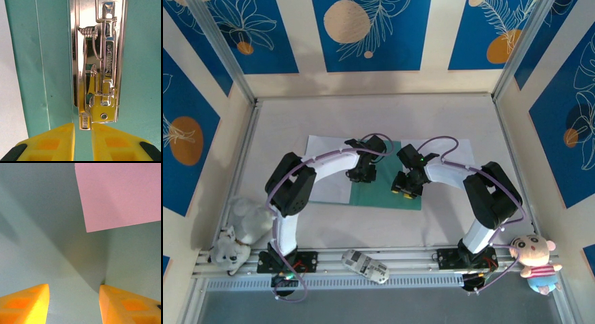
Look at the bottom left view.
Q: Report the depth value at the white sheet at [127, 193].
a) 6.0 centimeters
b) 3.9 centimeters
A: a
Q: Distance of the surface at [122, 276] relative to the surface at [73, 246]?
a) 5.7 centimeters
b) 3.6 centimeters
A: b
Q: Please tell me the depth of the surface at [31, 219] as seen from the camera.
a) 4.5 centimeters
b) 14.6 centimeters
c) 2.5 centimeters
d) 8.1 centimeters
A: d
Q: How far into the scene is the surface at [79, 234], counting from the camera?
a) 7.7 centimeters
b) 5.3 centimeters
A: a
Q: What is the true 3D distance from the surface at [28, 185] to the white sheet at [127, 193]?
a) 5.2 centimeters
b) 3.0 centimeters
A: a
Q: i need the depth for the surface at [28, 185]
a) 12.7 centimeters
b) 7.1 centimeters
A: b
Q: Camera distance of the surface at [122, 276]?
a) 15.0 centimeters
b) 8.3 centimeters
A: b
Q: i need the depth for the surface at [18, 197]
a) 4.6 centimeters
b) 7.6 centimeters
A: b
